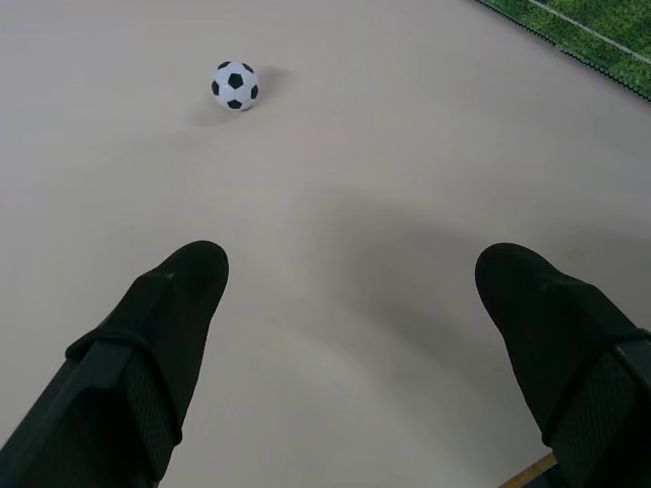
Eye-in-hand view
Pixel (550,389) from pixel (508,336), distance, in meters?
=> 0.018
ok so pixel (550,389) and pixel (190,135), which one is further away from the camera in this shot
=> pixel (190,135)
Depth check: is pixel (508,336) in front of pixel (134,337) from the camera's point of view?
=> no
